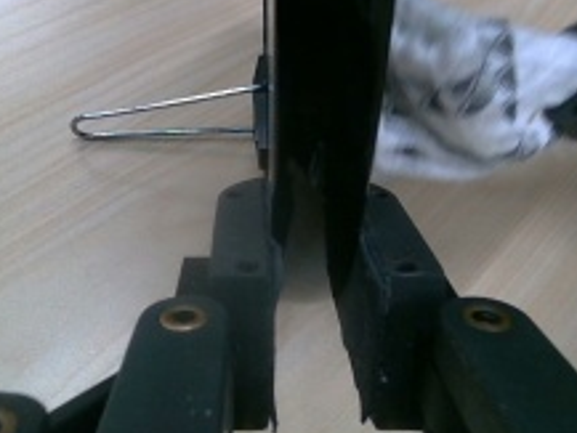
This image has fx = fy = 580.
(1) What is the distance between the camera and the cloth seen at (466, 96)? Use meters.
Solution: 0.177 meters
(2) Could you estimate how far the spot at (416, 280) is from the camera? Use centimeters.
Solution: 7.8 centimeters
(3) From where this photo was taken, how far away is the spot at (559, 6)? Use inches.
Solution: 12.9 inches
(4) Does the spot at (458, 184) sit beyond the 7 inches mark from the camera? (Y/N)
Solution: Y
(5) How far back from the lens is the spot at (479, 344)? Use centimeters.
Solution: 6.8 centimeters
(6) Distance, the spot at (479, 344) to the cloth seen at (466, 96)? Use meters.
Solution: 0.124 meters
